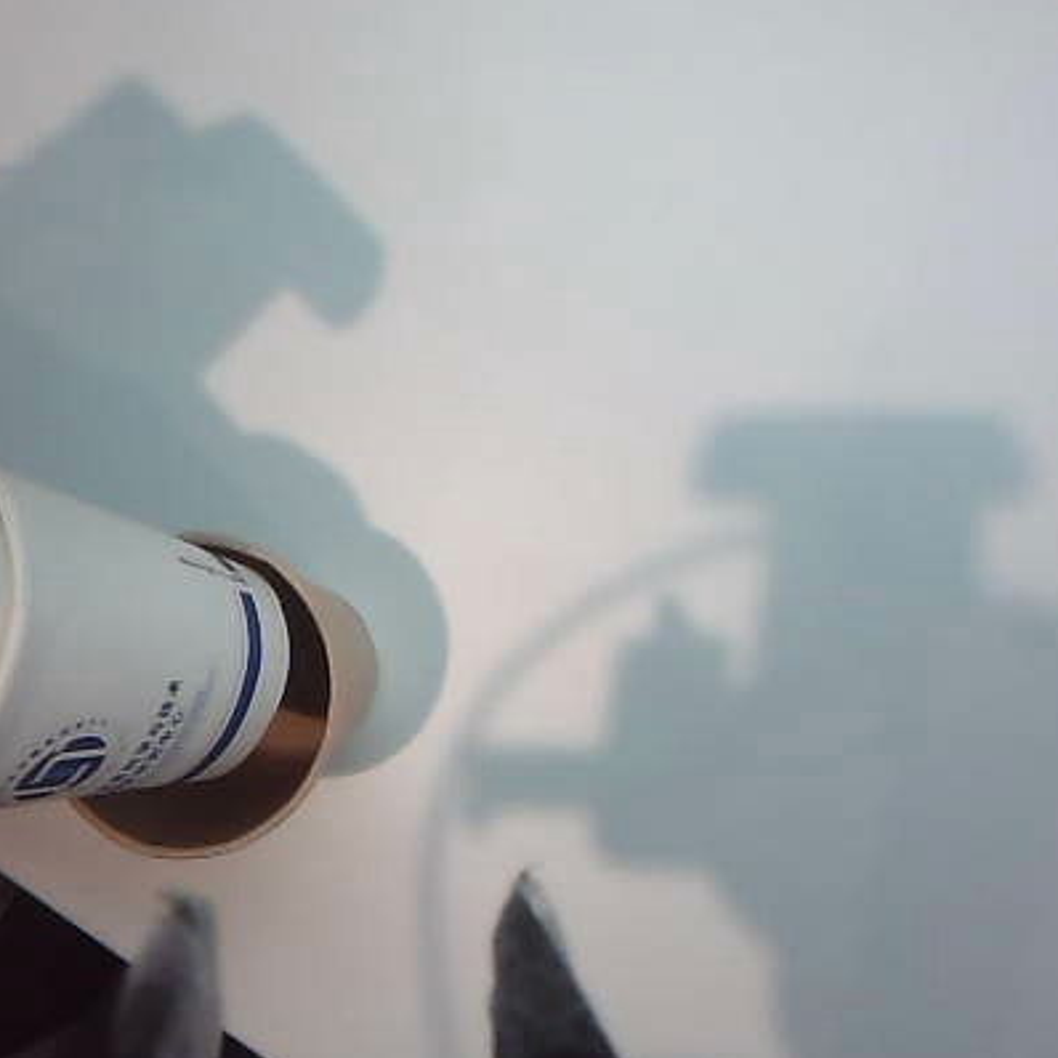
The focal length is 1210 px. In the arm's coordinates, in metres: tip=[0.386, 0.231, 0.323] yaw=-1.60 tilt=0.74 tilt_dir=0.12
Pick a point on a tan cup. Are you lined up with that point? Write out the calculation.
Tan cup: at (325, 657)
Where the gripper would land, going straight down: (574, 720)
Error right in the picture ≈ -0.055 m
Error up in the picture ≈ 0.017 m
Picture right, in the arm's axes = (cos(yaw), sin(yaw)) = (cos(-1.60), sin(-1.60)) = (-0.029, -1.000)
Picture up, in the arm's axes = (-sin(yaw), cos(yaw)) = (1.000, -0.029)
Move = error right × picture right + error up × picture up = -0.055 × (-0.029, -1.000) + 0.017 × (1.000, -0.029) = (0.019, 0.055) m
Target = tip + move = (0.386, 0.231) + (0.019, 0.055) = (0.405, 0.286) m
Length of the move = √(0.019² + 0.055²) = 0.058 m
Lined up (within 0.02 m)? 0.058 ≥ 0.02, so no
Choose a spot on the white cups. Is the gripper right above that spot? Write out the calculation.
White cups: at (59, 649)
Where the gripper would land, going straight down: (574, 720)
Error right in the picture ≈ -0.079 m
Error up in the picture ≈ 0.019 m
Picture right, in the arm's axes = (cos(yaw), sin(yaw)) = (cos(-1.60), sin(-1.60)) = (-0.029, -1.000)
Picture up, in the arm's axes = (-sin(yaw), cos(yaw)) = (1.000, -0.029)
Move = error right × picture right + error up × picture up = -0.079 × (-0.029, -1.000) + 0.019 × (1.000, -0.029) = (0.021, 0.078) m
Target = tip + move = (0.386, 0.231) + (0.021, 0.078) = (0.407, 0.309) m
Length of the move = √(0.021² + 0.078²) = 0.081 m
Lined up (within 0.02 m)? 0.081 ≥ 0.02, so no
